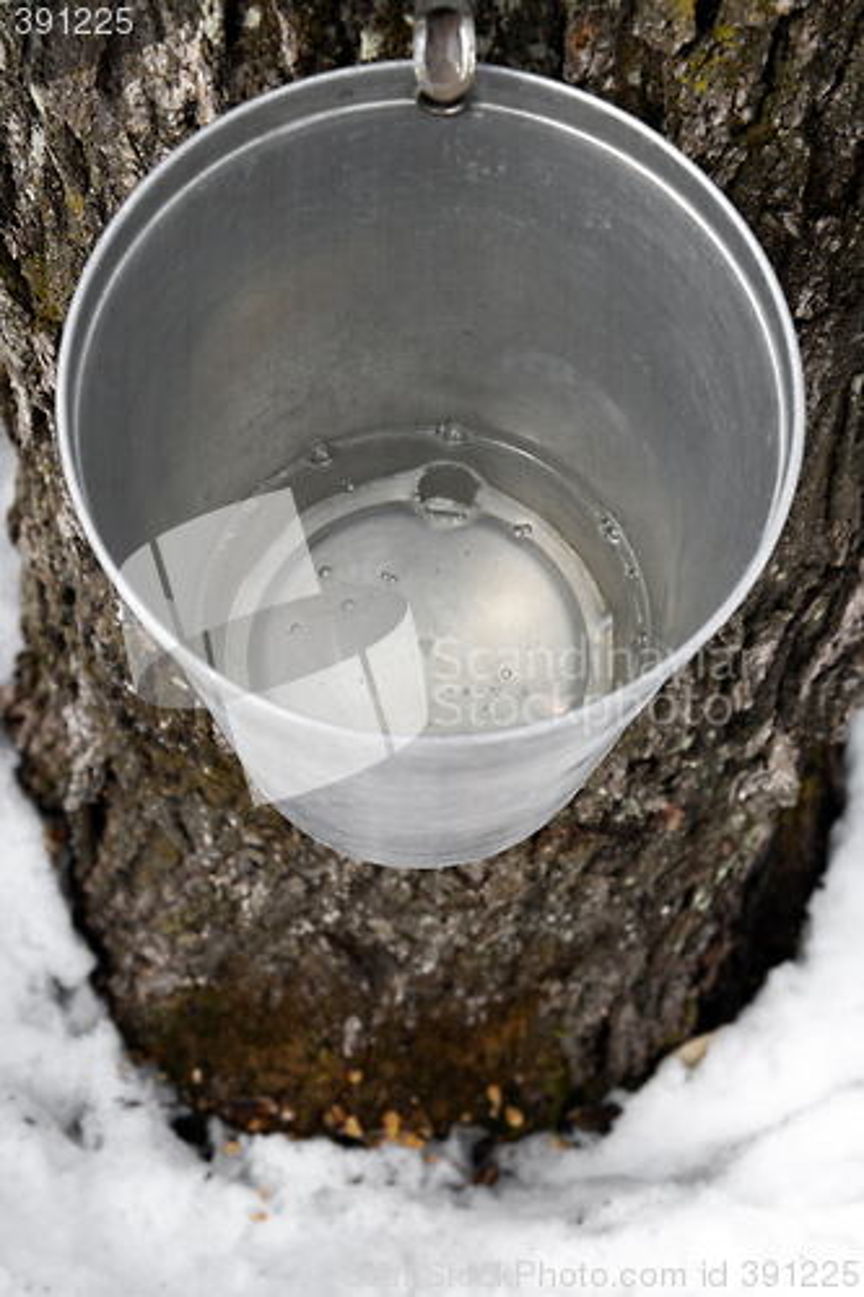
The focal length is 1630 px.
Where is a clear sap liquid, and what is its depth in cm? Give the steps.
Position in the image: (470, 571)
Edges: (268, 478), (642, 660)
Size in the image = √((642 - 268)² + (660 - 478)²) = 416 px
True size ≈ 17.7 cm
Distance = focal length · true size / size in the image = 1630 · 17.7 / 416 = 69.4 cm
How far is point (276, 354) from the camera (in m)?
0.642
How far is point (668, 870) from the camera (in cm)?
76.2
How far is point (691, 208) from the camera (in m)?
0.557
